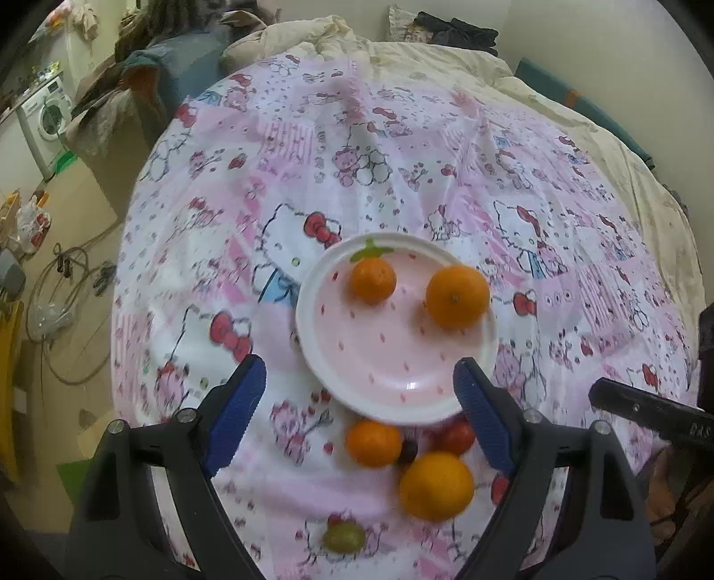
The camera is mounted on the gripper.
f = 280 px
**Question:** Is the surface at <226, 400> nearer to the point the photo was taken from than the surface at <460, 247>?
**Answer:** Yes

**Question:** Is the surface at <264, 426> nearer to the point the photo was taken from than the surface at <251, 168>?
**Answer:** Yes

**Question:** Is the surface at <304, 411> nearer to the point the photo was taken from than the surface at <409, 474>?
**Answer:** No

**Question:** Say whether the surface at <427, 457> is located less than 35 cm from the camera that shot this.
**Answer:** Yes

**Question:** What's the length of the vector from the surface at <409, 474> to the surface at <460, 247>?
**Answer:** approx 26.2 cm

